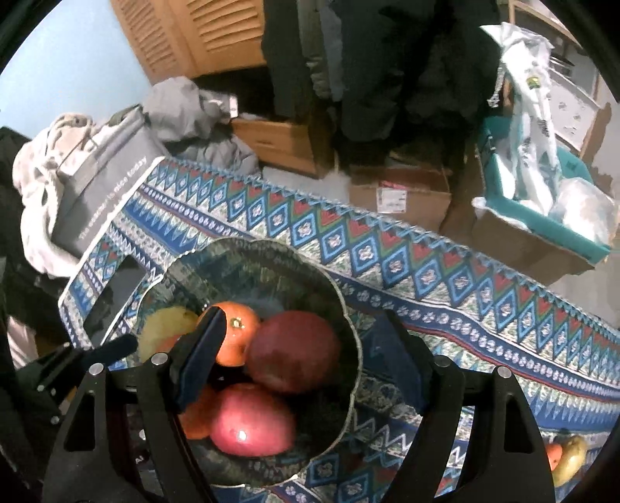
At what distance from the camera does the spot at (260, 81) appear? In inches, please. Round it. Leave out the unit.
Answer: 28
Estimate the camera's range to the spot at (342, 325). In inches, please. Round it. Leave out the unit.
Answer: 7
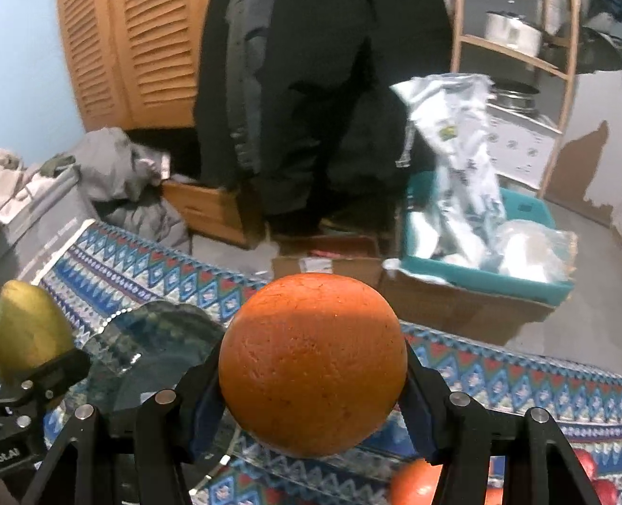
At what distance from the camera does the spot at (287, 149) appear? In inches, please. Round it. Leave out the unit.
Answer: 20
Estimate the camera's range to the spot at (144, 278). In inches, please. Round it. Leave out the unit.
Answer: 16
